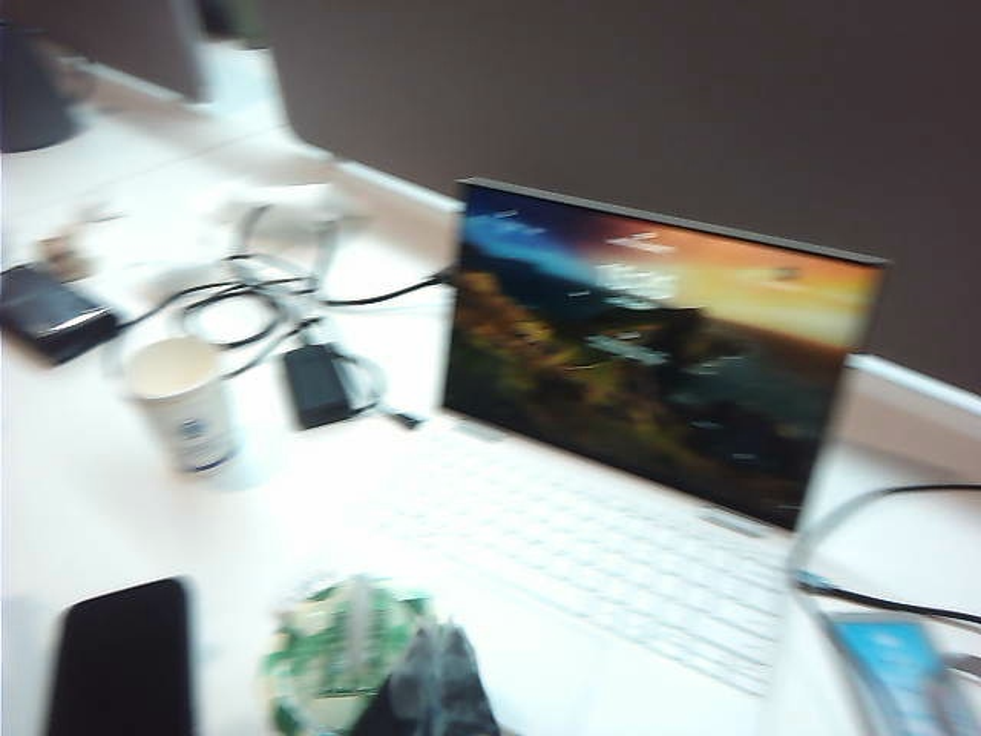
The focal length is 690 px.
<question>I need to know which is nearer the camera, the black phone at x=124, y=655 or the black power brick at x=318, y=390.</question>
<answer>black phone</answer>
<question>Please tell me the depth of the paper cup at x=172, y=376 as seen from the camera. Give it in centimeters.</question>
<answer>50</answer>
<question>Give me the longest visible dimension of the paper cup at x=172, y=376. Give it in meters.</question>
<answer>0.10</answer>
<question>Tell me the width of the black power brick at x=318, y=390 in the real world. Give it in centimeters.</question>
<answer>4</answer>
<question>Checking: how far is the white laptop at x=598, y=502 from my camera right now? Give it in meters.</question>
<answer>0.51</answer>
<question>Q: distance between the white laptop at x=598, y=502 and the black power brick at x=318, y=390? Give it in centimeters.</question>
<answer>26</answer>
